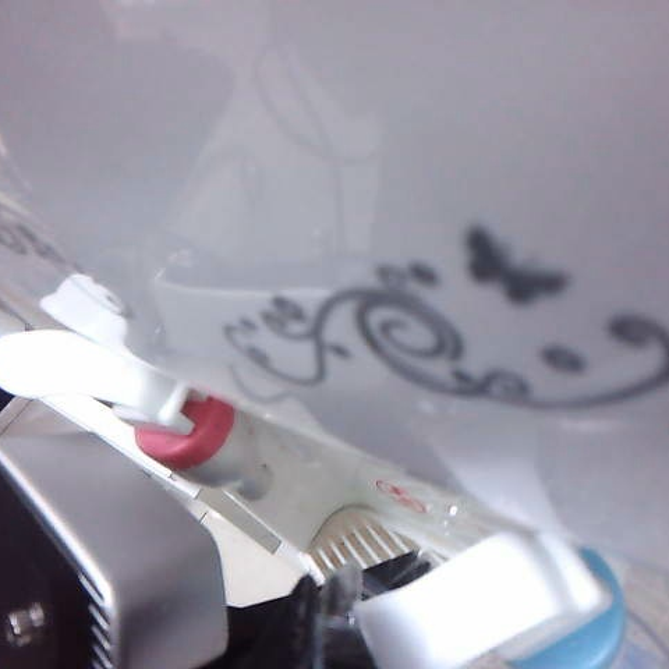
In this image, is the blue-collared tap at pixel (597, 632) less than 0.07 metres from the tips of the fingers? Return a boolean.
true
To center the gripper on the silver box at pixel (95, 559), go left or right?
left
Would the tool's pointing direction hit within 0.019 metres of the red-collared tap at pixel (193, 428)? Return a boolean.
false
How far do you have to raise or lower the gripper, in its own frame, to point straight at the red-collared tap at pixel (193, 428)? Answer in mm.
25 millimetres down
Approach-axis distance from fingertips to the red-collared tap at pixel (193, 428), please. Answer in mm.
approximately 63 millimetres
